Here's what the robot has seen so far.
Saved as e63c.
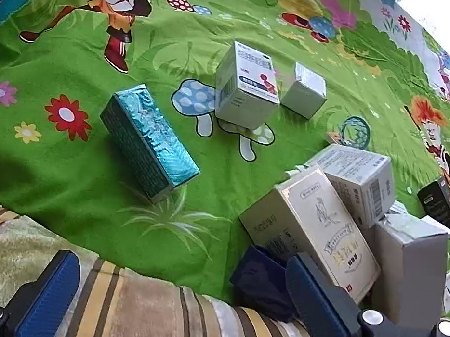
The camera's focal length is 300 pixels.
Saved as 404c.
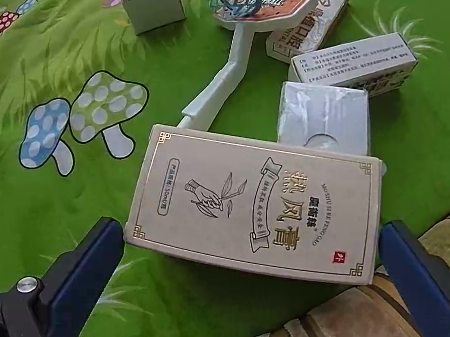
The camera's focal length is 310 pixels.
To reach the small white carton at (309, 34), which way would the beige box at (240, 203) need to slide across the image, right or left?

right

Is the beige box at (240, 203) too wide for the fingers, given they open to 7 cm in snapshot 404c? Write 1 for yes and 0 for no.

0

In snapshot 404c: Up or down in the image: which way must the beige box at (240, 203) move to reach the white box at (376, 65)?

up

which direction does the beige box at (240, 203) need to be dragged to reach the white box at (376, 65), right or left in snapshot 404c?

right

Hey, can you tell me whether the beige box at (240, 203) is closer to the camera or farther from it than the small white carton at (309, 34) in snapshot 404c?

closer

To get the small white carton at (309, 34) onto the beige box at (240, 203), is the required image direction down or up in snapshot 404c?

down

